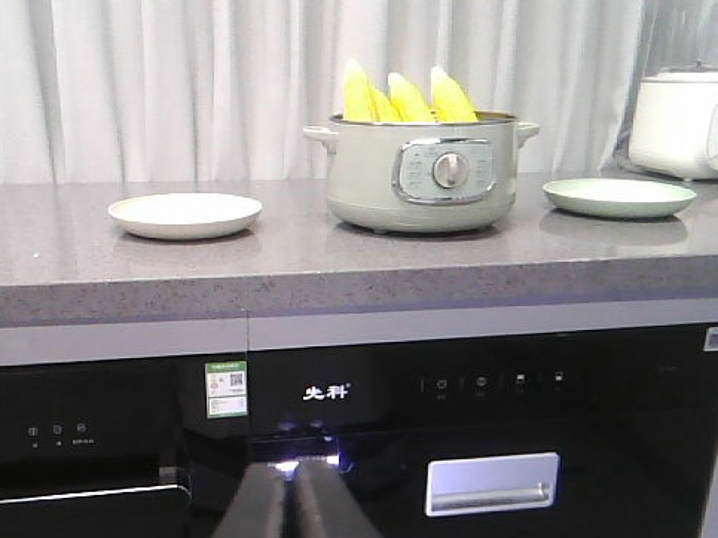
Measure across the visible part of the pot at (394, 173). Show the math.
Actual size ≈ 22.7 cm
Edge pixels: (328, 175), (515, 171)
Size in the image = √((515 − 328)² + (175 − 171)²) = 187 px
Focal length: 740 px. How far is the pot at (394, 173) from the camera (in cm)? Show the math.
Distance from the camera = focal length × actual size / size in the image = 740 × 22.7 / 187 = 89.8 cm
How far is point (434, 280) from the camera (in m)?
0.783
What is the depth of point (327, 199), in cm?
95.0
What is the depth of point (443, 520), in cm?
90.5
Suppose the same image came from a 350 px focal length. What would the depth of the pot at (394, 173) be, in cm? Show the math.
Distance from the camera = focal length × actual size / size in the image = 350 × 22.7 / 187 = 42.5 cm
